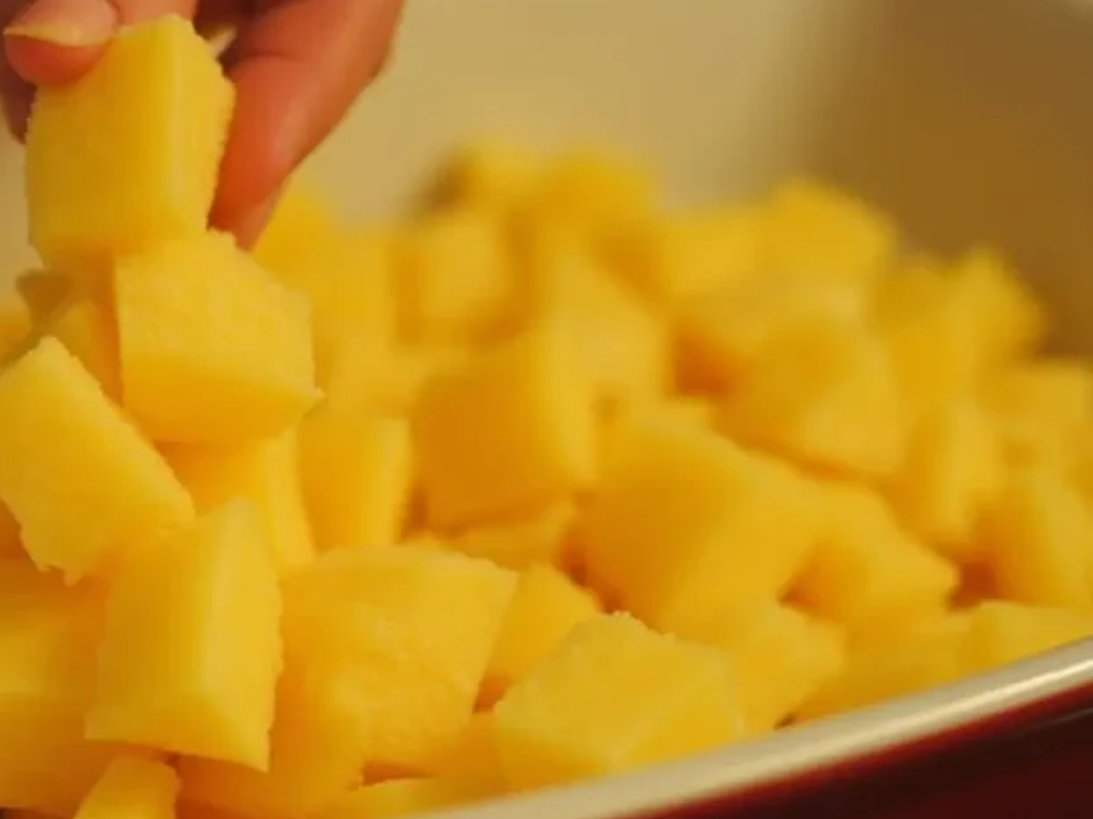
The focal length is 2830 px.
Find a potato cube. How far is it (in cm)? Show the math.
Pixel: (195, 645)
Edges: (170, 752), (228, 503)
Size in pixels = √((228 − 170)² + (752 − 503)²) = 256 px
True size ≈ 2.6 cm
Distance from the camera = focal length × true size ÷ size in pixels = 2830 × 2.6 ÷ 256 = 28.7 cm
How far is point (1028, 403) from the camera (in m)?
0.389
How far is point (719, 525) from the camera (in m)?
0.337
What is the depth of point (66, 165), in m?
0.307
